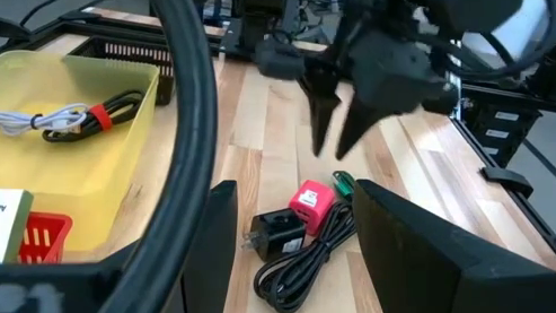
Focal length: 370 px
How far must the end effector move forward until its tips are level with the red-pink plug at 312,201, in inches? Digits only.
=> 8.2
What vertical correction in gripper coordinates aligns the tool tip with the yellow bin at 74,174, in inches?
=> down: 4.4
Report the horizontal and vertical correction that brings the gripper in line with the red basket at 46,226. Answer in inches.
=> left: 6.4; down: 3.5
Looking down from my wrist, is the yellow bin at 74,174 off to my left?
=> Yes
